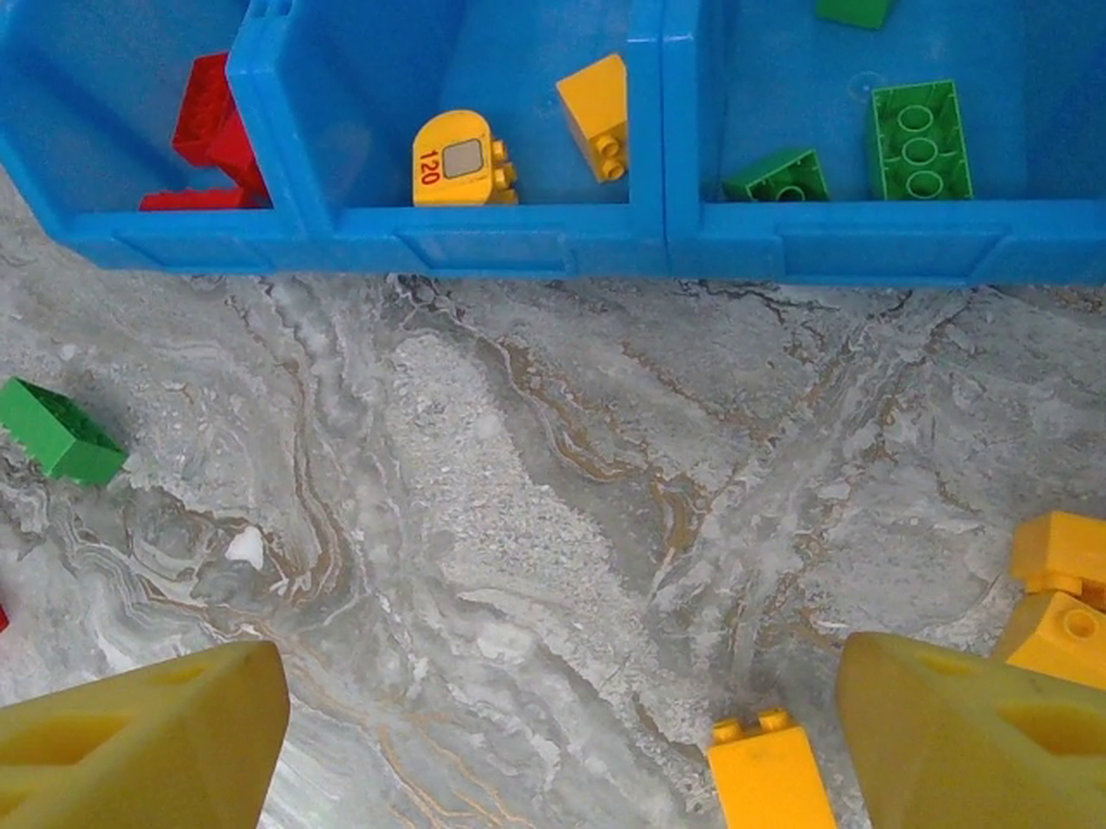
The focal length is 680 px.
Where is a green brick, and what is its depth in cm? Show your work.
Pixel: (788, 177)
Opposite edges: (733, 177), (821, 173)
Span in pixels = √((821 − 733)² + (177 − 173)²) = 88 px
Real span ≈ 3.5 cm
Distance = focal length × real span / span in pixels = 680 × 3.5 / 88 = 27.0 cm
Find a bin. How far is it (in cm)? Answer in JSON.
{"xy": [766, 78], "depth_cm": 32.2}
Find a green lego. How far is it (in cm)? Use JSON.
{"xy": [52, 427], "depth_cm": 32.3}
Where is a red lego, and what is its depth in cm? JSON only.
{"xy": [194, 199], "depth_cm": 34.1}
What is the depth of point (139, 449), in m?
0.35
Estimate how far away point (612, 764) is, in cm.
24.7
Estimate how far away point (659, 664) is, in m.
0.26
